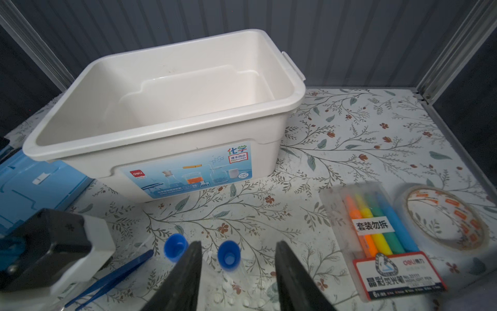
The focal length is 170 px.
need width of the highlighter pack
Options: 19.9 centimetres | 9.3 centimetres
9.3 centimetres
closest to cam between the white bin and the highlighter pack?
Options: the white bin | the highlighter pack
the highlighter pack
